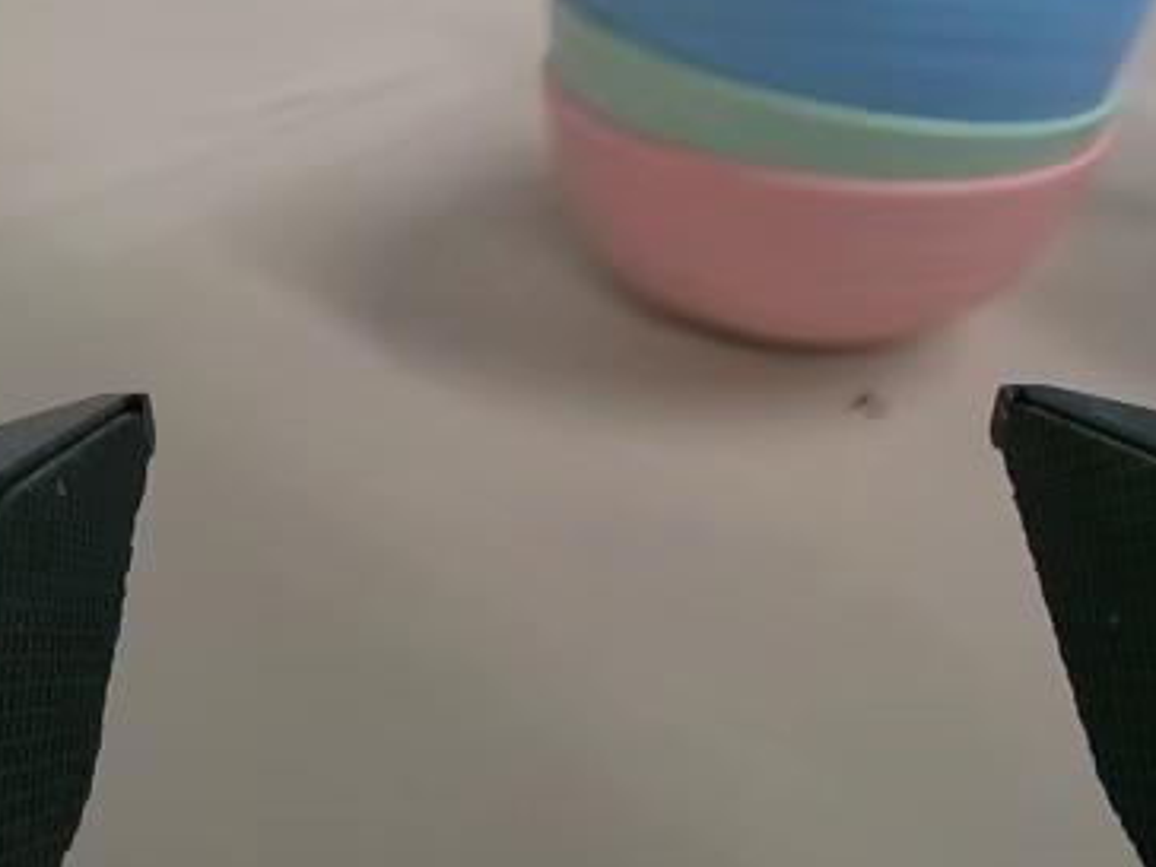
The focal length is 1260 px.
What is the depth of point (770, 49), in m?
0.26
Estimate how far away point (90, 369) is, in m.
0.29
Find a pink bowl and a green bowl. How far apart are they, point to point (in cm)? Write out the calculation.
Pink bowl: at (782, 255), depth ≈ 26.3 cm
Green bowl: at (627, 80), depth ≈ 26.7 cm
Offset across the image ≈ 4.9 cm
Depth offset = 26.7 - 26.3 = 0.4 cm
Straight-line distance = √(offset across the image² + depth offset²) = √(4.9² + 0.4²) = 4.9 cm
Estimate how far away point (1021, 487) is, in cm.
10.0
